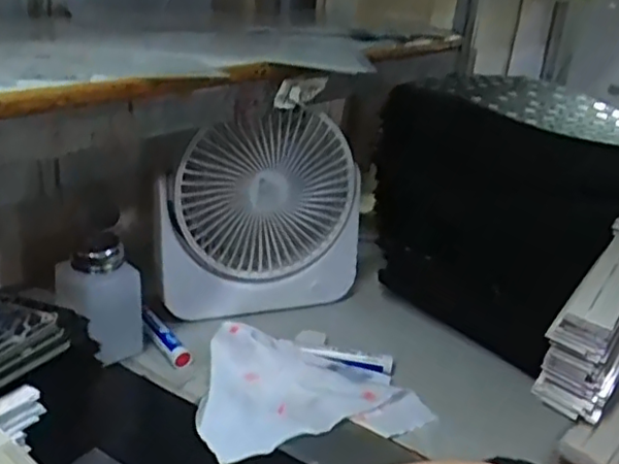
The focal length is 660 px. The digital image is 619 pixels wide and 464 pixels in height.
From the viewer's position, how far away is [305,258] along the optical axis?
634 mm

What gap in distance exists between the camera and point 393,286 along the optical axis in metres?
0.690

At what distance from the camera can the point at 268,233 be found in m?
0.611

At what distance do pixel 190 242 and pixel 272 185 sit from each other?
9.0cm

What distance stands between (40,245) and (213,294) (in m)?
0.207

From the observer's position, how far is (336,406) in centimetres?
51.2

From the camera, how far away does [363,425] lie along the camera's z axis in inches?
19.61

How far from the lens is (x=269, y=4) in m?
0.839

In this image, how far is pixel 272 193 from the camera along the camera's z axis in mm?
592

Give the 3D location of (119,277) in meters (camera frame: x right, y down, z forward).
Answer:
(-0.153, 0.037, 0.529)

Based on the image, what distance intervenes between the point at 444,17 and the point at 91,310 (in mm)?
656

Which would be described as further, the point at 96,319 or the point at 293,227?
the point at 293,227

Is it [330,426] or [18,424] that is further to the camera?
[330,426]

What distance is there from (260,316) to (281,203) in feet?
0.393

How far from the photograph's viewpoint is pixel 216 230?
606 mm

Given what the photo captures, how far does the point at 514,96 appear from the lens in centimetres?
58.4

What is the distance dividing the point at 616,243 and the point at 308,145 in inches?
10.32

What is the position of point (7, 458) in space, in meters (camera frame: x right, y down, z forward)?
(-0.151, 0.113, 0.330)

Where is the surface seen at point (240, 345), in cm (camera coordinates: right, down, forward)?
(-5.5, 9.1, 52.5)

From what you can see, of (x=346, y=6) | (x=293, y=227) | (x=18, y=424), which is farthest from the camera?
(x=346, y=6)

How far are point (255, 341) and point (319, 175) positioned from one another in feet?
0.564

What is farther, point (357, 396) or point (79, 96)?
point (357, 396)

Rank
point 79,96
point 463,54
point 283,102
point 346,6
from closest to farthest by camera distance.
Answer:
1. point 79,96
2. point 283,102
3. point 463,54
4. point 346,6
